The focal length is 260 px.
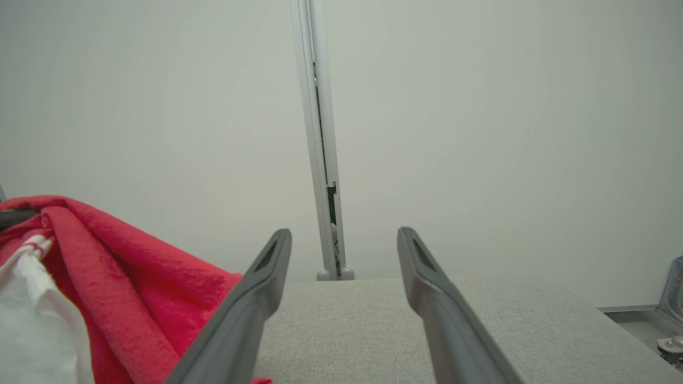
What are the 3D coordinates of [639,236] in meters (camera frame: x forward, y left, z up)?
(0.692, -0.821, -0.065)

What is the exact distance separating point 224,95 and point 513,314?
74.3 centimetres

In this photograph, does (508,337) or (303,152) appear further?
(303,152)

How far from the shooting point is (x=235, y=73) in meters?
0.64

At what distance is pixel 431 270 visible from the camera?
84mm

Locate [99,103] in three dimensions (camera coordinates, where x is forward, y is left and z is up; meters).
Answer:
(0.664, 0.635, 0.288)

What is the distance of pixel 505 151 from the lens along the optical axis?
0.66 m

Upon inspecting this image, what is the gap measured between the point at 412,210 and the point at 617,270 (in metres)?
0.62

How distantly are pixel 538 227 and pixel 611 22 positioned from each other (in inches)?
19.88

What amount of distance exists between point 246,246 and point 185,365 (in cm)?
74.7

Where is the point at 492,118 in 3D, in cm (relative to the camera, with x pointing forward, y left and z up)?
(63.9, -36.7, 23.2)

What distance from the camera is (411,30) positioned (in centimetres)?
59.9

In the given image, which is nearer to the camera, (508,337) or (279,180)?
(508,337)

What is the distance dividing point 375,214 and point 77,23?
0.90m

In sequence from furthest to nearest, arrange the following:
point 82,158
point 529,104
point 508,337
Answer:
1. point 82,158
2. point 529,104
3. point 508,337

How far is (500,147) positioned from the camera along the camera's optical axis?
2.152 ft

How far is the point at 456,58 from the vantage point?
60.9 centimetres

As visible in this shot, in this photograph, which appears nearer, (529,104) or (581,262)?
(529,104)

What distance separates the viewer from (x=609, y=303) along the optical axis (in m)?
0.75

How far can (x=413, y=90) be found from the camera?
0.63m

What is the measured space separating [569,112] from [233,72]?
0.82 m

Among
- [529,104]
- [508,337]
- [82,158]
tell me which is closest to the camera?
[508,337]

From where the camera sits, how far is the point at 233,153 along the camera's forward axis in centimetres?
69.0
